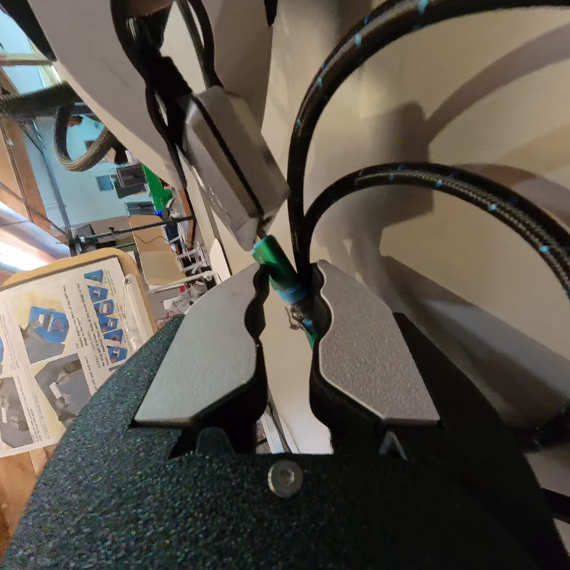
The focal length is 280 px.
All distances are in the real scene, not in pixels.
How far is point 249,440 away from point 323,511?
0.07 metres

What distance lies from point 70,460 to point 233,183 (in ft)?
0.26

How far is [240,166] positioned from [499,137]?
0.247 feet

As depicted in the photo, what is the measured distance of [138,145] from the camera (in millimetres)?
113

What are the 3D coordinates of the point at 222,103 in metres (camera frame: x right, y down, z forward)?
(-0.018, -0.054, 0.084)

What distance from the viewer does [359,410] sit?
0.07 metres

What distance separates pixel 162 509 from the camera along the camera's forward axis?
0.152 feet

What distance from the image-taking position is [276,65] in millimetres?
174

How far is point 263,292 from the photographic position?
122 millimetres

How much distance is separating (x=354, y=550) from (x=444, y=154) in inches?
4.29

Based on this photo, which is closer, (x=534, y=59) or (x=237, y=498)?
(x=237, y=498)

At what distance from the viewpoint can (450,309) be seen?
0.11 m

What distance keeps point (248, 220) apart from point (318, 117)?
0.04 metres

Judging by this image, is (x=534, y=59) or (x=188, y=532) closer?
(x=188, y=532)

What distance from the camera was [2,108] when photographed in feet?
0.41

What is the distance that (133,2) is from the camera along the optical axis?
121mm

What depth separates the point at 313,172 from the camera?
0.17 m

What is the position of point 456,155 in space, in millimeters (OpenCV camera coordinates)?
(56, -43, 93)

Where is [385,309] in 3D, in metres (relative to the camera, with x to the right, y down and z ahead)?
(0.034, 0.008, 0.095)

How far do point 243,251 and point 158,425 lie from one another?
314mm
